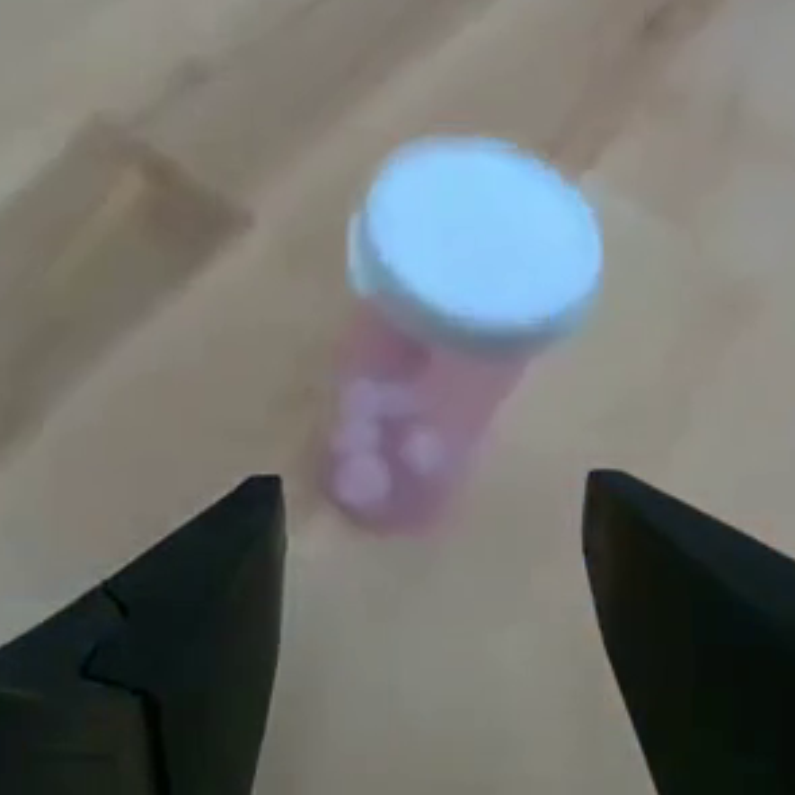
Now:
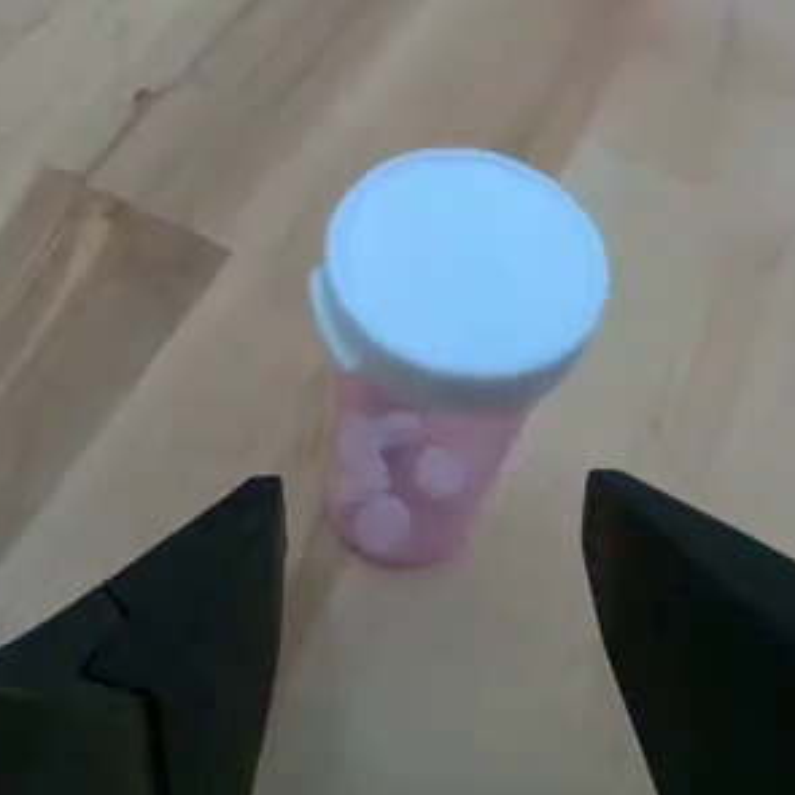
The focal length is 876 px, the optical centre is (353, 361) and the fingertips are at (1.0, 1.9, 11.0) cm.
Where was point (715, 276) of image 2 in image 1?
[689, 314]
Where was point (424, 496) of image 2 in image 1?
[409, 469]
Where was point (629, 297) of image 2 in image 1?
[609, 319]
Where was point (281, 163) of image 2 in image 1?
[310, 149]
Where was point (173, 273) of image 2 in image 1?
[198, 230]
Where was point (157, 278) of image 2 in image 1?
[182, 233]
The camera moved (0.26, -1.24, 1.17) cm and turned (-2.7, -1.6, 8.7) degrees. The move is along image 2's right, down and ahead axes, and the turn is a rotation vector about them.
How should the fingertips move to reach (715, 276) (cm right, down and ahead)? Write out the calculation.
Match in image 1: (689, 314)
Lens distortion: small
Without the rotation = (689, 314) rotated by (2.7, 1.6, -8.7) degrees = (705, 219)
Shift in y = 219 - 276 = -57 px
Pixels from centre = 219 - 361 = -142 px
Depth = (focal length * move down - pixels from centre * move ahead) / shift = (876 * (-1.24) - (-142) * 1.17) / (-57) = (-1086.24 - (-166.14)) / (-57) = -920.1 / (-57) = 16.1 cm
Right of the camera = (x - centre x) * depth / focal length = (715 - 353) * 16.1 / 876 = 6.7 cm
Down from the camera = (y - centre y) * depth / focal length = (276 - 361) * 16.1 / 876 = -1.6 cm
Offset = (right, down, depth) - fingertips = (6.7, -1.6, 16.1) - (1.0, 1.9, 11.0) = (5.7, -3.5, 5.1) cm
Would closing now pinch that exact spot? no
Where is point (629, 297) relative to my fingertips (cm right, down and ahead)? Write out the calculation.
Match in image 1: (609, 319)
Lens distortion: small
Without the rotation = (609, 319) rotated by (2.7, 1.6, -8.7) degrees = (624, 236)
Shift in y = 236 - 297 = -61 px
Pixels from centre = 236 - 361 = -125 px
Depth = (focal length * move down - pixels from centre * move ahead) / shift = (876 * (-1.24) - (-125) * 1.17) / (-61) = (-1086.24 - (-146.25)) / (-61) = -939.99 / (-61) = 15.4 cm
Right of the camera = (x - centre x) * depth / focal length = (629 - 353) * 15.4 / 876 = 4.9 cm
Down from the camera = (y - centre y) * depth / focal length = (297 - 361) * 15.4 / 876 = -1.1 cm
Offset = (right, down, depth) - fingertips = (4.9, -1.1, 15.4) - (1.0, 1.9, 11.0) = (3.9, -3.0, 4.4) cm
Would closing now pinch that exact spot? no
